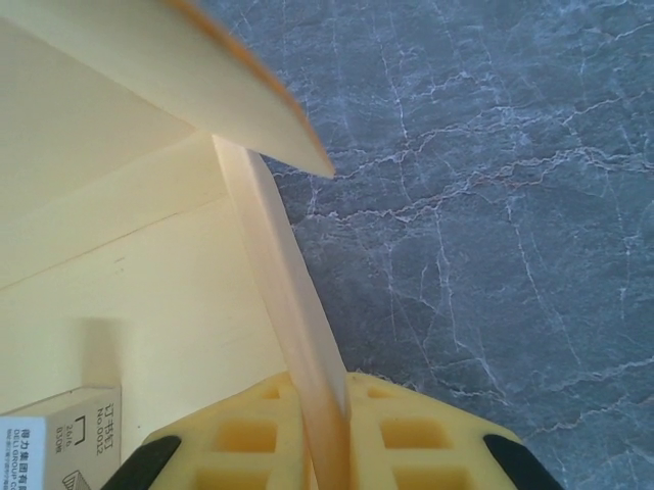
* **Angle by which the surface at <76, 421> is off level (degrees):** 87
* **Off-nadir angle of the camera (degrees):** 12
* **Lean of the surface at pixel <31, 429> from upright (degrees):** 84
